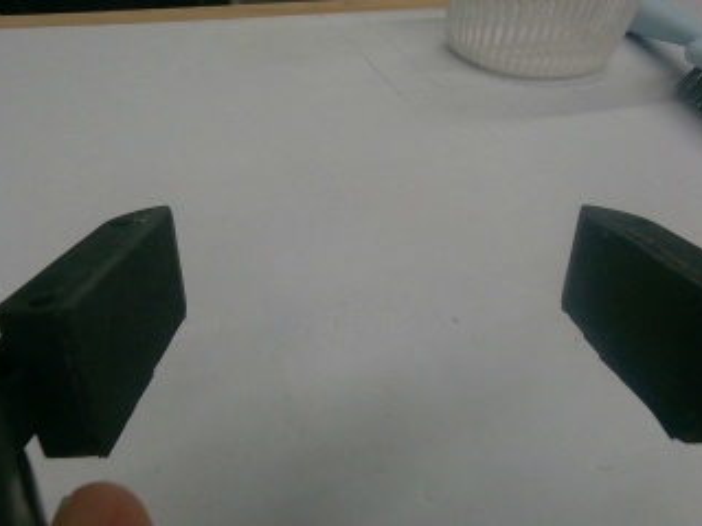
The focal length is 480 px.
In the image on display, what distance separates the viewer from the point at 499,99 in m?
0.30

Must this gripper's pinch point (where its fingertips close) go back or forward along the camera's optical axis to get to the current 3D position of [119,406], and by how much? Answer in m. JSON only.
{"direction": "back", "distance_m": 0.033}

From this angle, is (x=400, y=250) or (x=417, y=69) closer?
(x=400, y=250)

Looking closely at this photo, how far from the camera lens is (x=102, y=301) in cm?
7.1

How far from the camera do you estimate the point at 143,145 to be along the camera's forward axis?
23.5cm

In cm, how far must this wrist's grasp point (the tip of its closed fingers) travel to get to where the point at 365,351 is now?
6.0

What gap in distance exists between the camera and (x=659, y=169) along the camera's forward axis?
0.25m

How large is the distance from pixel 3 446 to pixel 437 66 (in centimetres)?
33.7

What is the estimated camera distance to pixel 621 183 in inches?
9.50

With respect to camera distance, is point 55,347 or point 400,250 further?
point 400,250

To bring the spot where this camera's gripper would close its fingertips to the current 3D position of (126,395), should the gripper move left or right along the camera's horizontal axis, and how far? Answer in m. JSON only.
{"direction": "left", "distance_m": 0.042}

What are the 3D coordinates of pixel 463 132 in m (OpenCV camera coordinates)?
(0.063, -0.073, 0.267)

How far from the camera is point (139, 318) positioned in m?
0.08

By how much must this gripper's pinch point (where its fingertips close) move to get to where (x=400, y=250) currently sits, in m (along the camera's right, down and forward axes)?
(0.015, 0.000, 0.086)

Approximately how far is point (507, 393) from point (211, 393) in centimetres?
9.1

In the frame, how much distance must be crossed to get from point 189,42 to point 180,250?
21.7 centimetres

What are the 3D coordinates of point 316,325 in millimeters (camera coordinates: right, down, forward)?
(-12, 21, 163)

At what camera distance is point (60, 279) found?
2.78 inches

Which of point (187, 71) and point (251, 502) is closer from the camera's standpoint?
point (251, 502)

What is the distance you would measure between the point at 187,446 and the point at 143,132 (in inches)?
6.87

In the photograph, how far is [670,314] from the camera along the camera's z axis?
74 mm

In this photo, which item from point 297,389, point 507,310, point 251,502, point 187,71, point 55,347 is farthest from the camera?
point 187,71

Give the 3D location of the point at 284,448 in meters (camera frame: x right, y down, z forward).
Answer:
(-0.018, 0.051, 0.131)

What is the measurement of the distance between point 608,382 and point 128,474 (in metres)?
0.15

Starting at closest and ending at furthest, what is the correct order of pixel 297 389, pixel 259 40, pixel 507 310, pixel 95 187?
pixel 297 389, pixel 507 310, pixel 95 187, pixel 259 40

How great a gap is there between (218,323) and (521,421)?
3.99 inches

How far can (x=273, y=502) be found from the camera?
0.12 m
